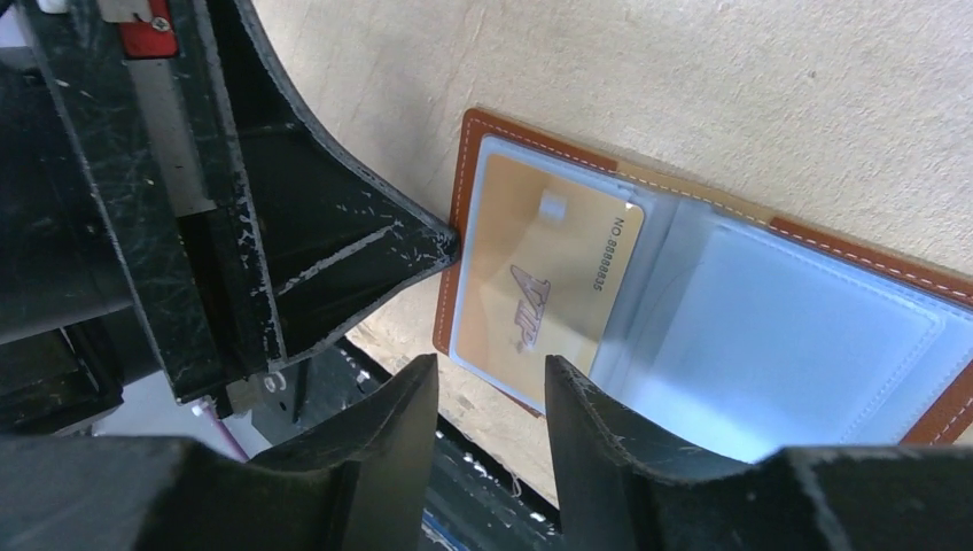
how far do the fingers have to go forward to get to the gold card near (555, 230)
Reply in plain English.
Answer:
3.7 centimetres in the pointing direction.
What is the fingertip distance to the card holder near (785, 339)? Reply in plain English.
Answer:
It's 8.0 centimetres.
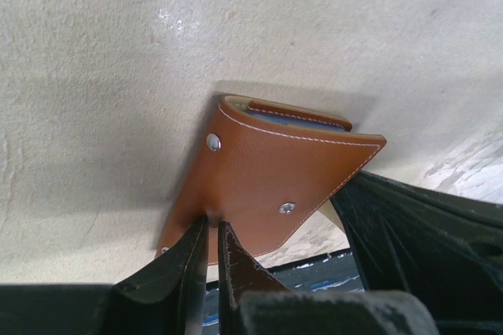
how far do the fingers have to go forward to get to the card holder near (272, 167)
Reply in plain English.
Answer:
0.7 centimetres in the pointing direction.
